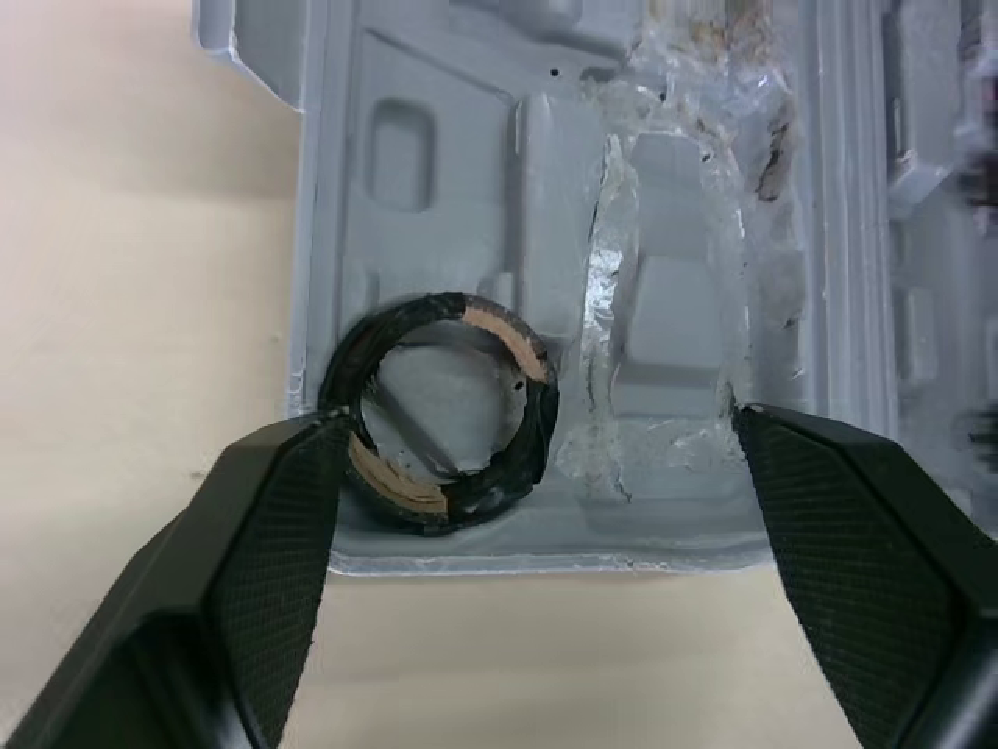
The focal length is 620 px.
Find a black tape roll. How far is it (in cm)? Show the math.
Position in the image: (417, 506)
Endpoints: (400, 304), (493, 517)
Size in the image = √((493 - 400)² + (517 - 304)²) = 232 px
True size ≈ 4.6 cm
Distance from the camera = focal length × true size / size in the image = 620 × 4.6 / 232 = 12.3 cm
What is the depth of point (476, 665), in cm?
14.0
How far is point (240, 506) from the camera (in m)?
0.066
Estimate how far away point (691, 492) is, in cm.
15.0
